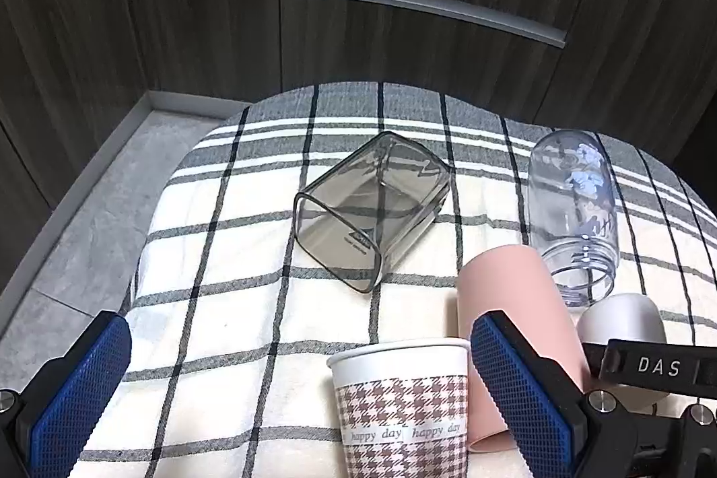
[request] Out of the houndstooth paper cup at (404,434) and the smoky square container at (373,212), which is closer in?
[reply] The houndstooth paper cup
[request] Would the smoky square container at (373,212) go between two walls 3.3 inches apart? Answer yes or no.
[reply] No
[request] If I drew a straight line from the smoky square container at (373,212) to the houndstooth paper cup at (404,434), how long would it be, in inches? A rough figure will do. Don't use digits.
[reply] Five inches
